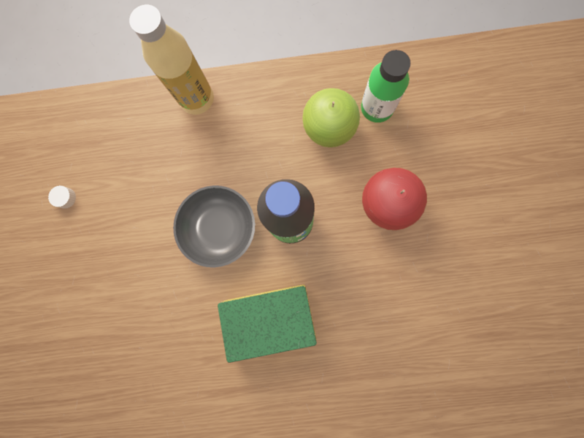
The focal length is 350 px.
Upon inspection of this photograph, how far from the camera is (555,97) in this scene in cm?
46.6

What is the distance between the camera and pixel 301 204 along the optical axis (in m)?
0.333

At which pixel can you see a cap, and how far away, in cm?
[62, 197], 46.2 cm

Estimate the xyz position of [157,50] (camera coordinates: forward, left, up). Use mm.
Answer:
(357, 136, 170)

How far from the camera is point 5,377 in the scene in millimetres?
446

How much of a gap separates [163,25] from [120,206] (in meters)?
0.237

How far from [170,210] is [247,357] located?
0.693 feet

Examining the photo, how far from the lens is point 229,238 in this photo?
1.491 ft

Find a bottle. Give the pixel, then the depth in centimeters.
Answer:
(284, 207), 31.1 centimeters

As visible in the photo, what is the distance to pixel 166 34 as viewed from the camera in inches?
13.86

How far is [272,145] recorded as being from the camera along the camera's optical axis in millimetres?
474

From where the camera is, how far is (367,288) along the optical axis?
442 mm

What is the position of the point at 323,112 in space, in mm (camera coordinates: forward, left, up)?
(410, -36, 123)

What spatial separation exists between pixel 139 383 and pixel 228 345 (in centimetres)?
13.6

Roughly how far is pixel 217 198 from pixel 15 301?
0.295 metres

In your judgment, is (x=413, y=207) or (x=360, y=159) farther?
(x=360, y=159)

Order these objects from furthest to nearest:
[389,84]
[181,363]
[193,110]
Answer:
[193,110] → [181,363] → [389,84]

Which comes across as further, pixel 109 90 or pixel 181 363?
pixel 109 90

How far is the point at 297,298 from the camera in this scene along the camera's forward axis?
406mm
